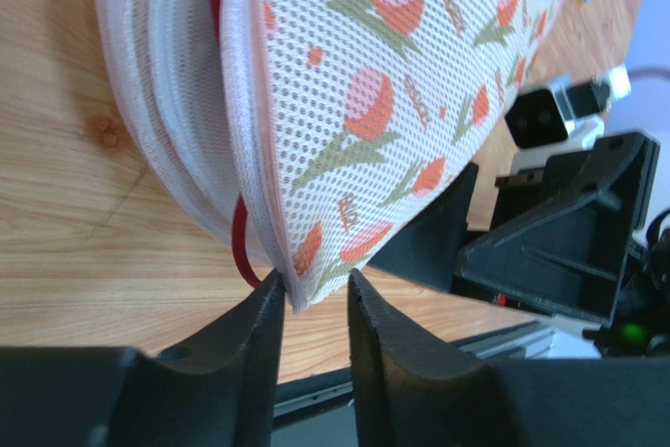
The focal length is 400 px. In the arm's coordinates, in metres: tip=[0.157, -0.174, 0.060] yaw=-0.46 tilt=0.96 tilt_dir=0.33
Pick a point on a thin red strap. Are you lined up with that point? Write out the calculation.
Thin red strap: at (241, 244)
Going straight down, the gripper lands at: (315, 278)
Offset right in the picture ≈ -0.021 m
Offset up in the picture ≈ 0.013 m
Picture right, in the arm's axes = (cos(yaw), sin(yaw)) = (cos(-0.46), sin(-0.46)) = (0.896, -0.444)
Picture up, in the arm's axes = (-sin(yaw), cos(yaw)) = (0.444, 0.896)
Move = offset right × picture right + offset up × picture up = -0.021 × (0.896, -0.444) + 0.013 × (0.444, 0.896) = (-0.013, 0.021) m
Target = tip + move = (0.157, -0.174) + (-0.013, 0.021) = (0.144, -0.153) m
Distance to move = √((-0.013)² + 0.021²) = 0.025 m
Lined up (within 0.02 m)? 0.025 ≥ 0.02, so no
